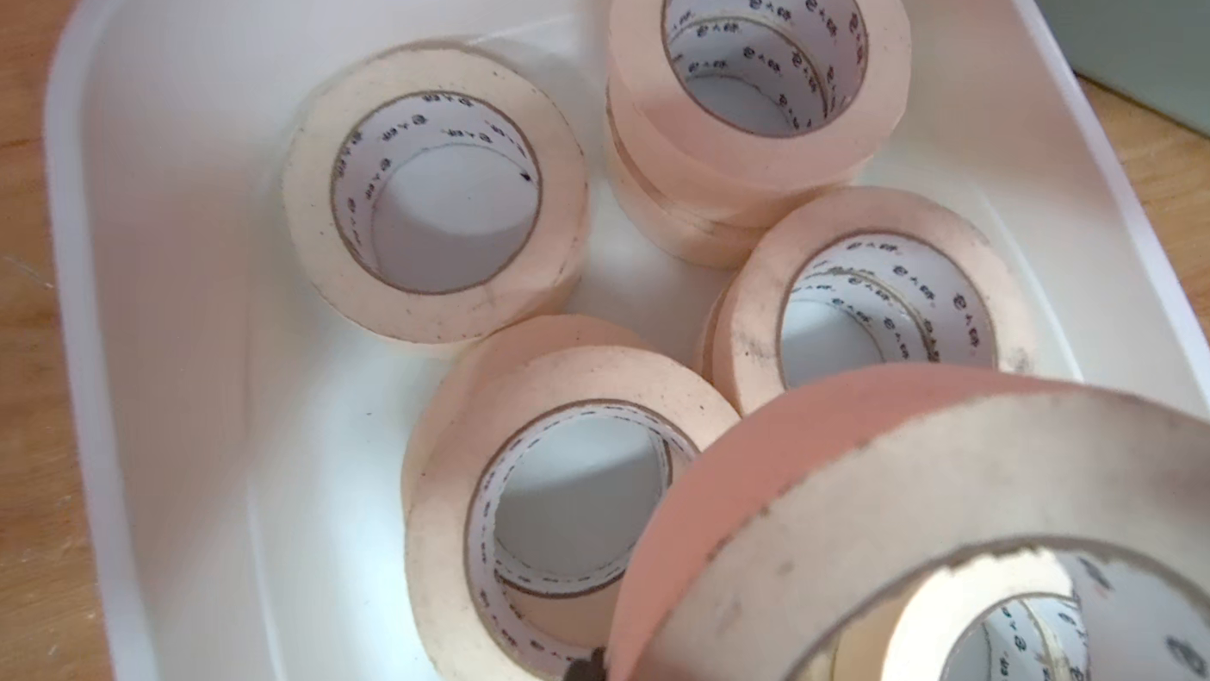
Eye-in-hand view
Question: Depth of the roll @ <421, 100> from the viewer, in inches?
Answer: 9.2

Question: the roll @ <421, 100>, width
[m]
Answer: 0.112

